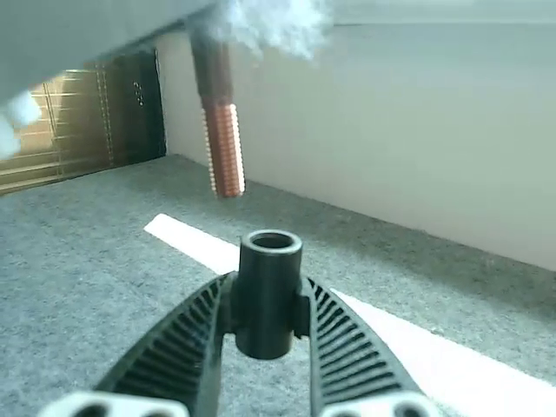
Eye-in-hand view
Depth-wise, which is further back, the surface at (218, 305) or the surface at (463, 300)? surface at (463, 300)
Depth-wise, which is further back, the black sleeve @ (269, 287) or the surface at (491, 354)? surface at (491, 354)
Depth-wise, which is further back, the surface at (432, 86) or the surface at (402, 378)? surface at (432, 86)
